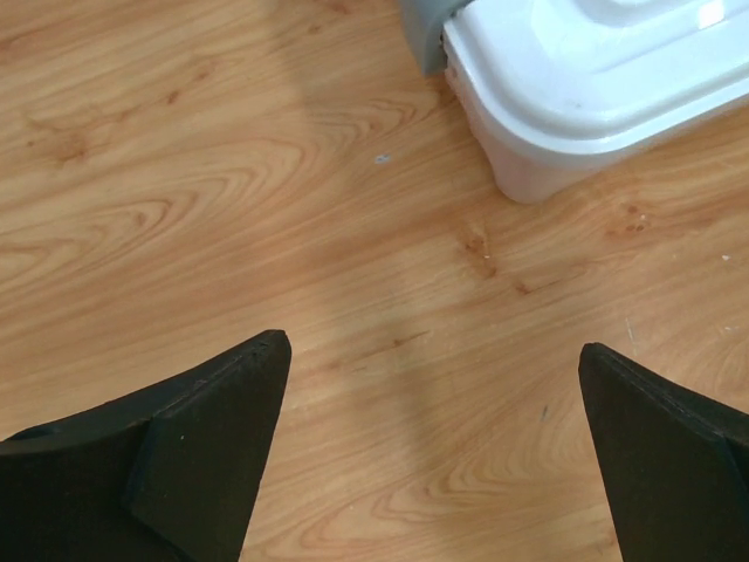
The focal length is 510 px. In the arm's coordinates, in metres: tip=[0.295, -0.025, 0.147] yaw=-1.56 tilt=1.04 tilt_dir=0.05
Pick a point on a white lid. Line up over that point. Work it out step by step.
White lid: at (592, 73)
Spot straight below the gripper: (447, 360)
Gap right in the picture ≈ 0.044 m
Gap up in the picture ≈ 0.077 m
Picture right, in the arm's axes = (cos(yaw), sin(yaw)) = (cos(-1.56), sin(-1.56)) = (0.011, -1.000)
Picture up, in the arm's axes = (-sin(yaw), cos(yaw)) = (1.000, 0.011)
Move = gap right × picture right + gap up × picture up = 0.044 × (0.011, -1.000) + 0.077 × (1.000, 0.011) = (0.077, -0.043) m
Target = tip + move = (0.295, -0.025) + (0.077, -0.043) = (0.372, -0.068) m
Distance to move = √(0.077² + (-0.043)²) = 0.088 m
Lined up to begin with (within 0.02 m)? 0.088 ≥ 0.02, so no
